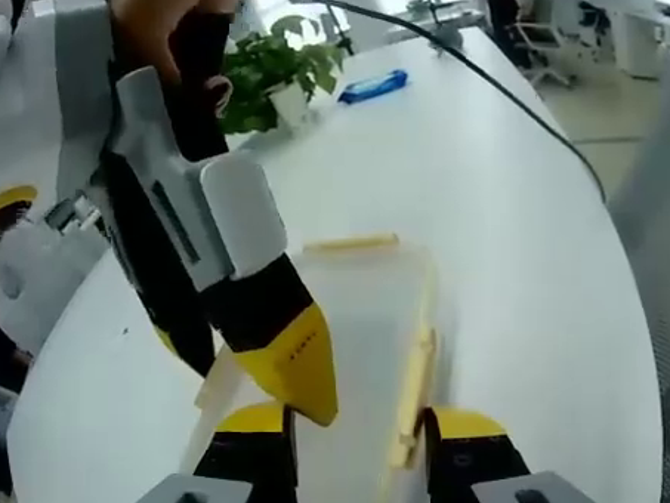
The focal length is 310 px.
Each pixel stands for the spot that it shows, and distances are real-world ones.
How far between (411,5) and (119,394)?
178.50 inches

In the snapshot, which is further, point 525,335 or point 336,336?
point 336,336

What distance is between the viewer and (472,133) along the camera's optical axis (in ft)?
1.24

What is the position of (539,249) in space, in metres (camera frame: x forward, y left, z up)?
(0.208, -0.159, 0.003)

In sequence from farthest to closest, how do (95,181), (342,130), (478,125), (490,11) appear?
(490,11), (342,130), (478,125), (95,181)

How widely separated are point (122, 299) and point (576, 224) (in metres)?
0.68

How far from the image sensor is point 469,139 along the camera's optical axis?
37.0 centimetres

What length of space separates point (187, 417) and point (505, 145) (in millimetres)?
452

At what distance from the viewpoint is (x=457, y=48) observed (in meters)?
0.82

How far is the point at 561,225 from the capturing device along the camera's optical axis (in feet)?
0.70

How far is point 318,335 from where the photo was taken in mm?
93

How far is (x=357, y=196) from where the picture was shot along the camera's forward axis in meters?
0.37

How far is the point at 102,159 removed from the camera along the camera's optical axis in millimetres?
90

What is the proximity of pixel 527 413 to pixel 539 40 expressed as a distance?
2.93 m

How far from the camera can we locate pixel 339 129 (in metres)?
0.59

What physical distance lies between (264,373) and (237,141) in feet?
3.33

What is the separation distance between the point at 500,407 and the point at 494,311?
0.07 m

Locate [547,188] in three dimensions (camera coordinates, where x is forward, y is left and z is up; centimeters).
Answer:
(24.9, -20.5, 6.3)

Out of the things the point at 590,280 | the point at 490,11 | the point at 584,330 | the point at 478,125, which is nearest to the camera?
the point at 584,330

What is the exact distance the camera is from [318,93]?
983 millimetres

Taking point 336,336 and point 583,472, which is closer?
point 583,472

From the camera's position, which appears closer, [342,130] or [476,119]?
[476,119]

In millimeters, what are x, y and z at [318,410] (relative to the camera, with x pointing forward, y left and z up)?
(97, 6, -54)
